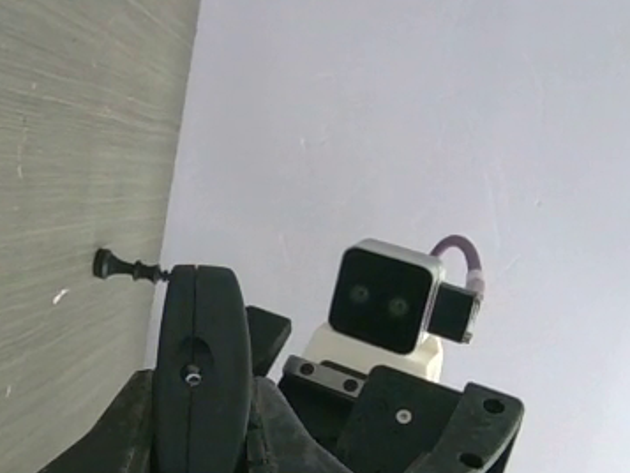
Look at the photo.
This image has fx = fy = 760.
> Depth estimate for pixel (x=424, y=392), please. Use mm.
Maybe 305mm.
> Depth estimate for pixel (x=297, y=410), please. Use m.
It's roughly 0.318m from the lens.
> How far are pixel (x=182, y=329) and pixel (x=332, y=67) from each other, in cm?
About 73.8cm apart.
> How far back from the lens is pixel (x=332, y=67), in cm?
The camera is 82.2cm from pixel (x=332, y=67).
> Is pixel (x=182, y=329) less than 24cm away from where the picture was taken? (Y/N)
Y.
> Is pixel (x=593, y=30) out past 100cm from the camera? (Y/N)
N.
